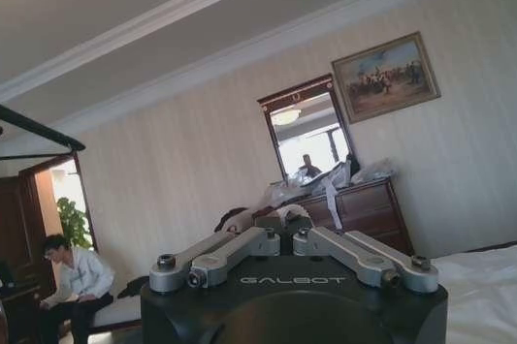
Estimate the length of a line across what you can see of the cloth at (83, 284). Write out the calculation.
Actual size ≈ 43.8 cm
Endpoints: (60, 273), (103, 294)
Size in pixels = √((103 - 60)² + (294 - 273)²) = 48 px
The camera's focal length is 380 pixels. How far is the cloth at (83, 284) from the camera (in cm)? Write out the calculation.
Depth = focal length × actual size / size in pixels = 380 × 43.8 / 48 = 346.8 cm
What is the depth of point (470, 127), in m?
3.194
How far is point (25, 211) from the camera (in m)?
4.632
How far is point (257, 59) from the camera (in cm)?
384.2
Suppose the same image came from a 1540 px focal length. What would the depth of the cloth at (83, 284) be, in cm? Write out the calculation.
Depth = focal length × actual size / size in pixels = 1540 × 43.8 / 48 = 1405.2 cm
